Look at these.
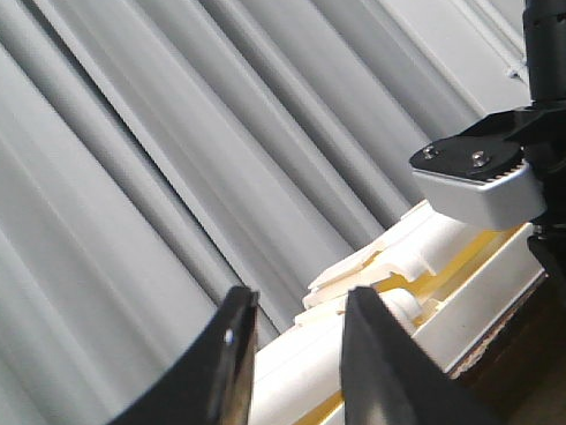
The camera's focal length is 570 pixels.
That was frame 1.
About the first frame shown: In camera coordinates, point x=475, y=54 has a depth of 1.048 metres.
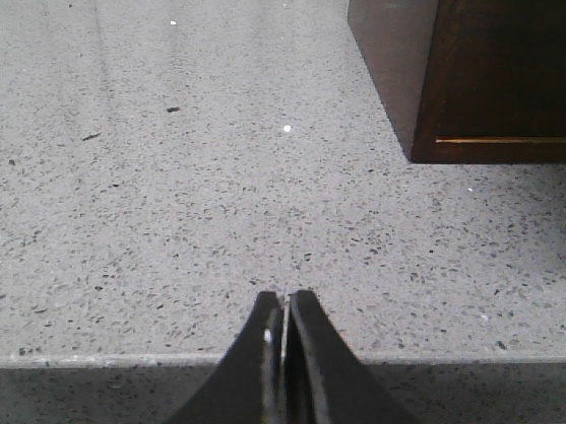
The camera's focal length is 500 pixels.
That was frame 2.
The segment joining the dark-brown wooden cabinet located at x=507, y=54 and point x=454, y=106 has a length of 0.031 metres.
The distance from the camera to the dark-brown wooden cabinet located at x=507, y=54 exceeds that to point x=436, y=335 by 0.051 metres.
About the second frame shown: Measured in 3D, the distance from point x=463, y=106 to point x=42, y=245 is 0.198 metres.
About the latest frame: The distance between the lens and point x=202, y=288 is 0.188 metres.
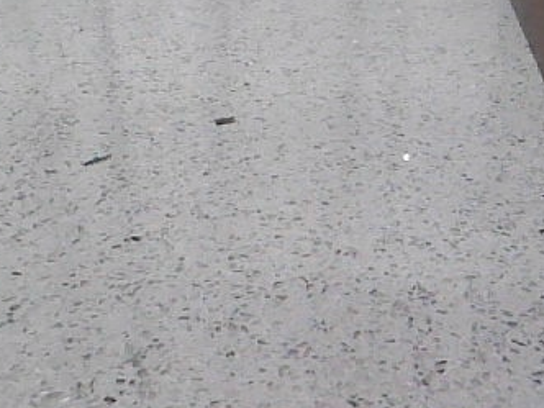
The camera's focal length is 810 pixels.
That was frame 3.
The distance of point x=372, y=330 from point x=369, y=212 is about 0.059 metres.
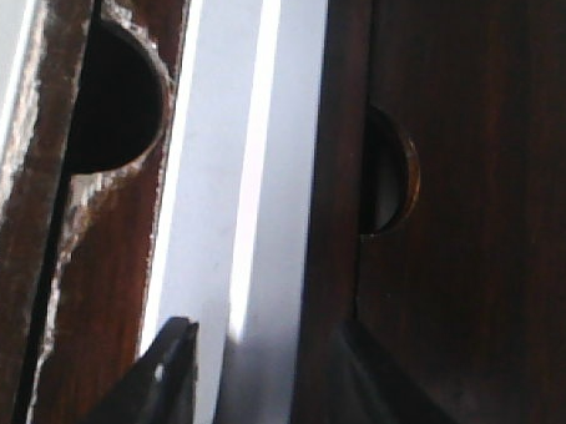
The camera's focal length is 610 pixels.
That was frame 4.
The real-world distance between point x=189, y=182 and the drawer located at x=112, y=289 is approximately 0.030 metres.
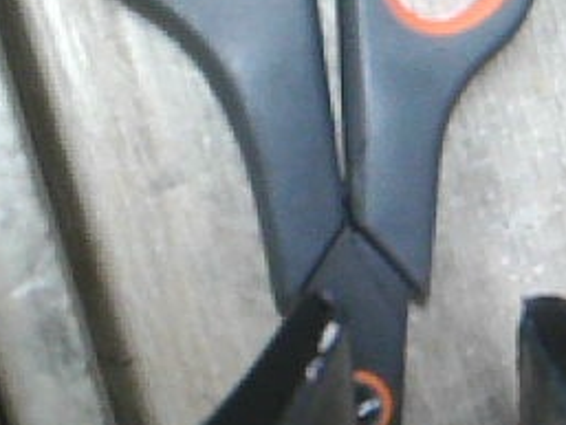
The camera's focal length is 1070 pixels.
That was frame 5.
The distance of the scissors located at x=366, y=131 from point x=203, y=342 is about 0.039 metres.
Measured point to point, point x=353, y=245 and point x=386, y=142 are 0.016 metres apart.
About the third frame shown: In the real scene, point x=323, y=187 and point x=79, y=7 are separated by 0.221 metres, point to point.
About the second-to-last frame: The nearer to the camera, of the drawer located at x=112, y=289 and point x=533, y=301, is the drawer located at x=112, y=289.
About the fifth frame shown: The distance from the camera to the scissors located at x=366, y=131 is 0.157 metres.
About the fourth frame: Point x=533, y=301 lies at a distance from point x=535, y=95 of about 0.070 metres.
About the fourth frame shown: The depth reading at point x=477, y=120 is 0.201 metres.
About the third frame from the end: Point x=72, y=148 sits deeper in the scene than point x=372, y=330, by 0.092 metres.
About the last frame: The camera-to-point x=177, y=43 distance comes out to 0.162 metres.
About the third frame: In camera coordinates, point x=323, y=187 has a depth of 0.272 metres.
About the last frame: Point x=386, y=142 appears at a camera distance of 0.157 metres.
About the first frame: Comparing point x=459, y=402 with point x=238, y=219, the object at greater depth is point x=238, y=219.
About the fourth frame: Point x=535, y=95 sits 0.212 metres from the camera.
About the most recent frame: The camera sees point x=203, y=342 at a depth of 0.164 metres.
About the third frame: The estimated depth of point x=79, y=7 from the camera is 0.436 metres.
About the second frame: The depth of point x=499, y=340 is 0.171 metres.
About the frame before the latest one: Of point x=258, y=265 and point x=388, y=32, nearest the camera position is point x=258, y=265.
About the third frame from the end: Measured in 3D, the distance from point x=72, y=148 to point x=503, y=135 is 0.159 metres.
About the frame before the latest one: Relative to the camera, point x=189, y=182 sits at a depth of 0.137 metres.
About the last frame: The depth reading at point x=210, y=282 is 0.164 metres.
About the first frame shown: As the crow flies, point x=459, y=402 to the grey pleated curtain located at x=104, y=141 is 0.856 metres.
